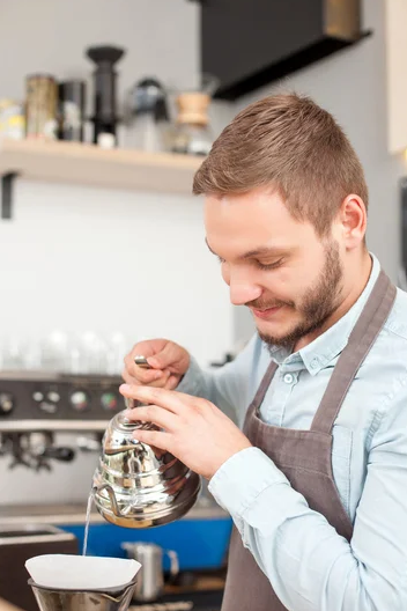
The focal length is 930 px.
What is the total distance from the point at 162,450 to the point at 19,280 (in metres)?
1.93

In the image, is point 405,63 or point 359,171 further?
point 405,63

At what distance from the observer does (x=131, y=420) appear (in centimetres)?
140

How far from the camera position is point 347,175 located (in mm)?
1351

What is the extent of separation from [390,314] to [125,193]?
2162 millimetres

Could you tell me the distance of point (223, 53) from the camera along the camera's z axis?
340 centimetres

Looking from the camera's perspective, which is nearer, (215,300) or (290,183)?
(290,183)

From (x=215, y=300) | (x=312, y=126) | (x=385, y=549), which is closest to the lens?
(x=385, y=549)

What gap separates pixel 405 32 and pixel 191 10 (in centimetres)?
122

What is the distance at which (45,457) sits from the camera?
9.03 ft

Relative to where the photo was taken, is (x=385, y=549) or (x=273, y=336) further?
(x=273, y=336)

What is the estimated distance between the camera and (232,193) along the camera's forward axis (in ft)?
4.25

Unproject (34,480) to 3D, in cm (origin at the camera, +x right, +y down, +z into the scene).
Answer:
(-58, 60, 318)

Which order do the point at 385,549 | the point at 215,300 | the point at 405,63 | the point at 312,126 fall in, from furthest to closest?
the point at 215,300 → the point at 405,63 → the point at 312,126 → the point at 385,549

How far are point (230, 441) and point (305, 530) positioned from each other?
0.55 feet

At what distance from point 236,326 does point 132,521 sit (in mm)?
2225

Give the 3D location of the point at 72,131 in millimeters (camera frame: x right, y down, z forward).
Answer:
(-433, -574, 3081)

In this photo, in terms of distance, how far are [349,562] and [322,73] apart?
89.4 inches

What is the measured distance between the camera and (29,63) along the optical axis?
3.29 meters

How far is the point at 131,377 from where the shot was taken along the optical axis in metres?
1.63

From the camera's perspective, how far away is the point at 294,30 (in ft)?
9.80

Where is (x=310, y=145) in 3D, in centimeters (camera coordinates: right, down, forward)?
(15, -23, 133)

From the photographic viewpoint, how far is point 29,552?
7.20ft
